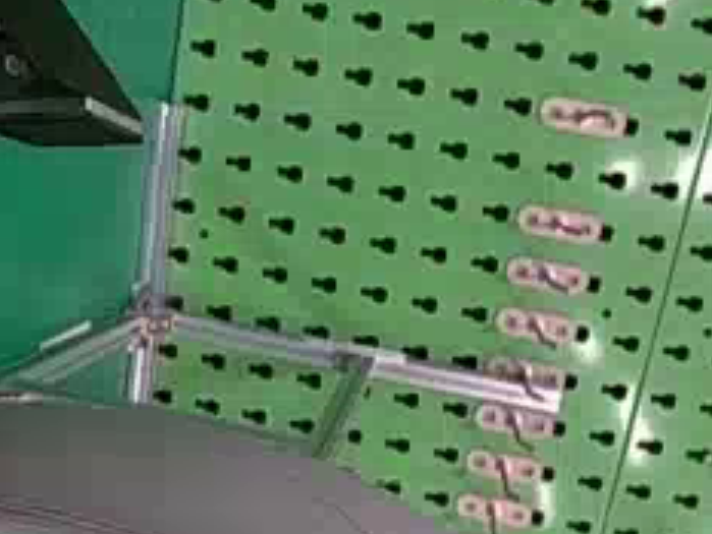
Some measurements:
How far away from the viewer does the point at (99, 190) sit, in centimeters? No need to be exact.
Approximately 56 cm.
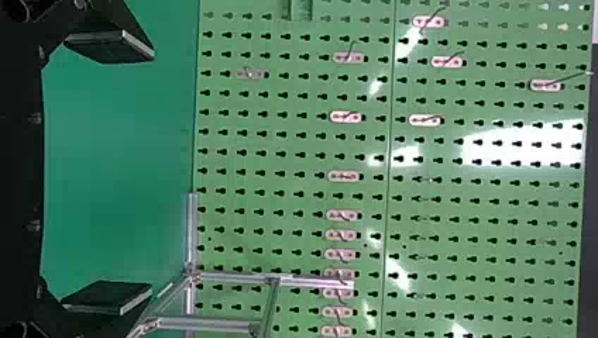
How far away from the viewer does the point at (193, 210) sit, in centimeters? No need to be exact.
Approximately 76 cm.
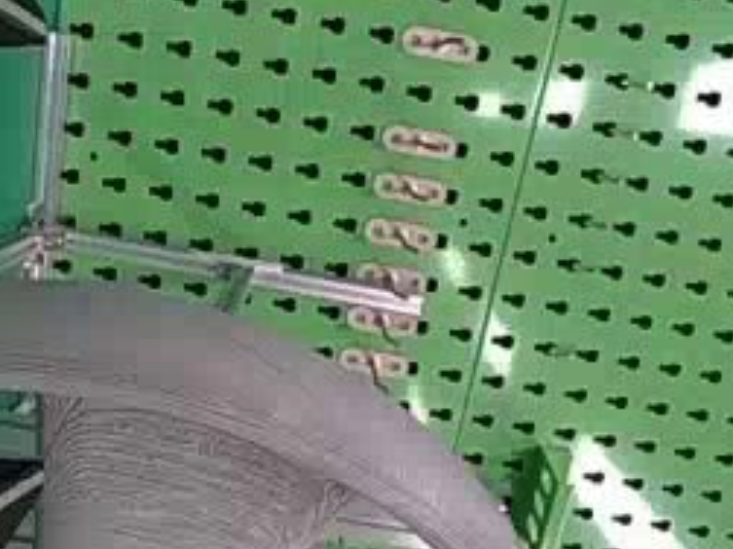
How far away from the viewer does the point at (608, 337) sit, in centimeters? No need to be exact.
Approximately 73 cm.
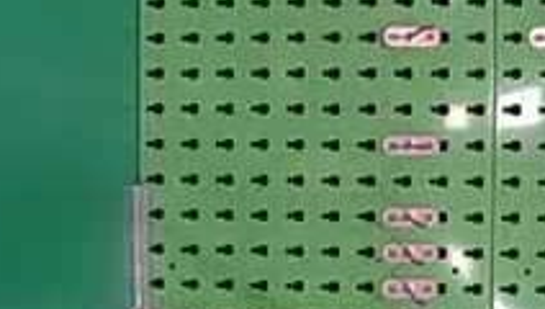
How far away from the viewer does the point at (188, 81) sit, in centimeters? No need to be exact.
Approximately 78 cm.
